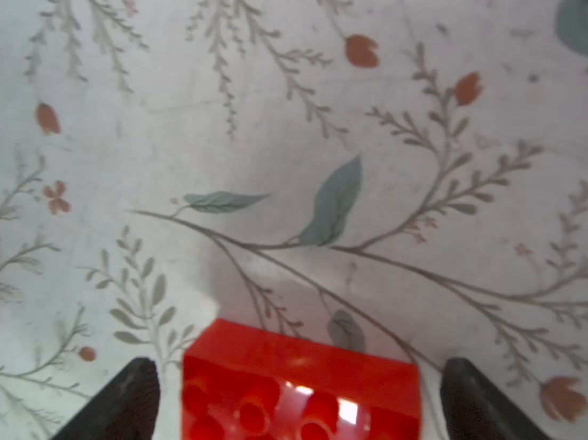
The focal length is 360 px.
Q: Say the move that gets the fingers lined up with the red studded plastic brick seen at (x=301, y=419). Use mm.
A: right: 0mm, then down: 2mm
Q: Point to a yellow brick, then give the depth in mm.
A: not in the image
